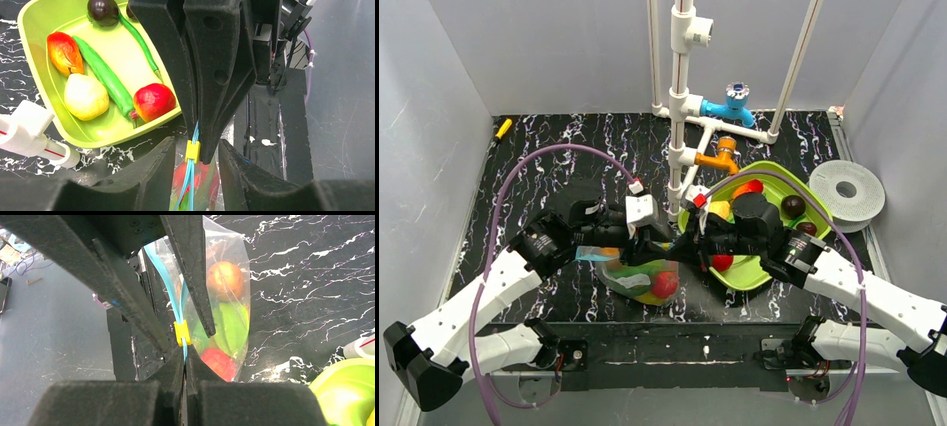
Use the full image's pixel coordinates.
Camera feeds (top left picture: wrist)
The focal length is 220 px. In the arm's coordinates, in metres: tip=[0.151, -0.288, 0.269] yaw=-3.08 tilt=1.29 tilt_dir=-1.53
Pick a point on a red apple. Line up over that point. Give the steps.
Red apple: at (153, 101)
Where the gripper would land: (195, 142)
Offset right in the image ≈ -0.060 m
Offset up in the image ≈ 0.126 m
Image right, in the arm's axes = (cos(yaw), sin(yaw)) = (cos(-3.08), sin(-3.08)) = (-0.998, -0.062)
Image up, in the arm's axes = (-sin(yaw), cos(yaw)) = (0.062, -0.998)
Move = offset right * image right + offset up * image up = -0.060 * (-0.998, -0.062) + 0.126 * (0.062, -0.998) = (0.068, -0.122) m
Goal = tip + move = (0.151, -0.288) + (0.068, -0.122) = (0.219, -0.410) m
Distance to move = sqrt(0.068^2 + (-0.122)^2) = 0.140 m
Lined up already (within 0.02 m)? 0.140 >= 0.02, so no
